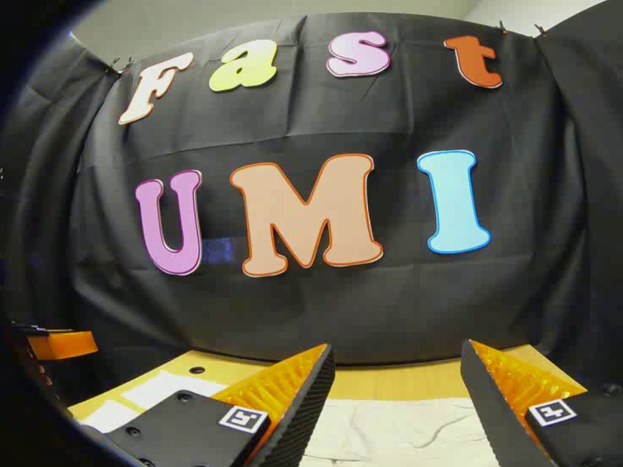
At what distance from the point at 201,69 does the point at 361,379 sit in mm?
1226

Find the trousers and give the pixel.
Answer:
[393,448]

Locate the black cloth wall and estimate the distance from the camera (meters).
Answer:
[376,308], 0.623 meters

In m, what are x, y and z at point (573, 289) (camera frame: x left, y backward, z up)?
(-0.714, -0.487, -0.196)

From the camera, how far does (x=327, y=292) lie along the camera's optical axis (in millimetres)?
658

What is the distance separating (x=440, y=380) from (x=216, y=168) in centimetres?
82.5

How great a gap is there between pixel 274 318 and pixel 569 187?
947 millimetres

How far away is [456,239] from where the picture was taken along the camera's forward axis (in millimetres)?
586

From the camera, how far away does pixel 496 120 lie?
0.587 metres

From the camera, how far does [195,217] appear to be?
70.0cm

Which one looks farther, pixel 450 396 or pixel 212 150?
pixel 212 150

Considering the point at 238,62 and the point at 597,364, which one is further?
the point at 238,62

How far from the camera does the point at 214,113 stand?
2.385 ft

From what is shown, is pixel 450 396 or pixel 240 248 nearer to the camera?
pixel 450 396

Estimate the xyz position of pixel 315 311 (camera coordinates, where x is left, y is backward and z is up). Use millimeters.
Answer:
(-3, -667, -220)

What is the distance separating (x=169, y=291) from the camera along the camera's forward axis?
2.438ft

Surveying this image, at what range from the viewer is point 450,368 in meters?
0.537

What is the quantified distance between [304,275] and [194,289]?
1.134ft

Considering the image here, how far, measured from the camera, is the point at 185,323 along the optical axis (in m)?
0.756
